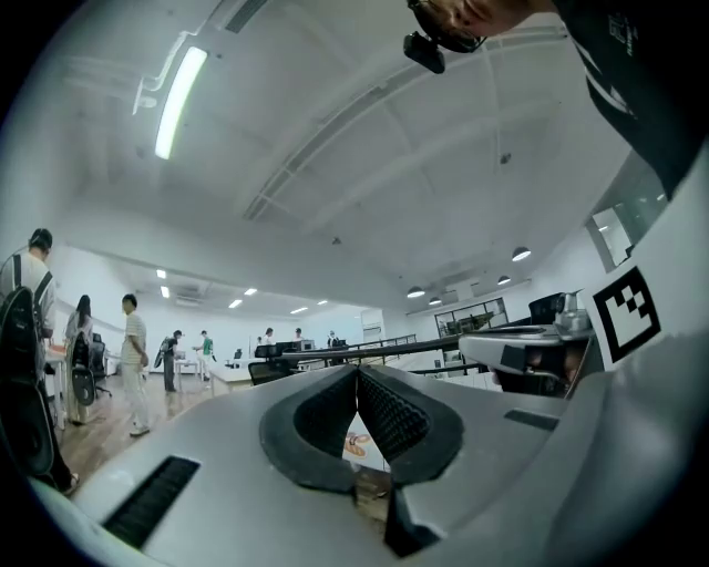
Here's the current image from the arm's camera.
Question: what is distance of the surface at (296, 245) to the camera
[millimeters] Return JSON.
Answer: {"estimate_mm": 3580}

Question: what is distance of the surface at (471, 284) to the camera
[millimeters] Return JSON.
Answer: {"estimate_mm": 5907}

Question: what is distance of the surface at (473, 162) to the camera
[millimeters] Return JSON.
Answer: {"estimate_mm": 2280}

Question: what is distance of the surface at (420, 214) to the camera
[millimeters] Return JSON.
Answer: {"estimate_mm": 3521}

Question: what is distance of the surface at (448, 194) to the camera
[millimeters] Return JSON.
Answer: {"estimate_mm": 3003}

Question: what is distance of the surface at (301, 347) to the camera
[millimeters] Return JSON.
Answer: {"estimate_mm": 3738}

